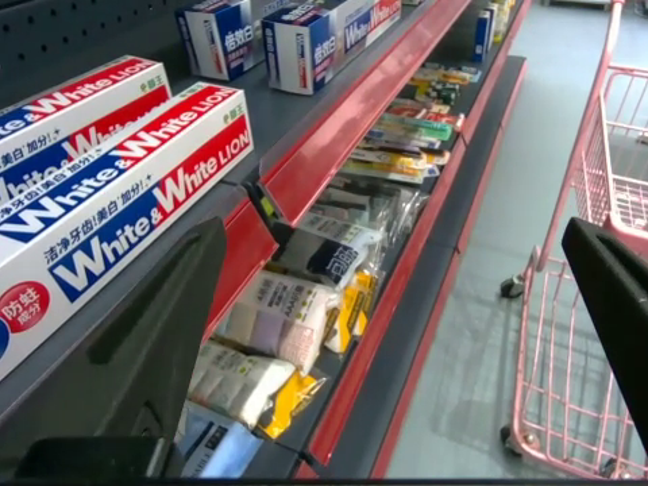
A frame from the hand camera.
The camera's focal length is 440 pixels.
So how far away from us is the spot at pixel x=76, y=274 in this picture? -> Close to 215 mm.
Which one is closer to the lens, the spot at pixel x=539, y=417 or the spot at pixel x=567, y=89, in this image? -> The spot at pixel x=539, y=417.
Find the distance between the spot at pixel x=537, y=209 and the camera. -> 1634 mm from the camera.
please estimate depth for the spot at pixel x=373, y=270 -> Somewhere near 726 mm.
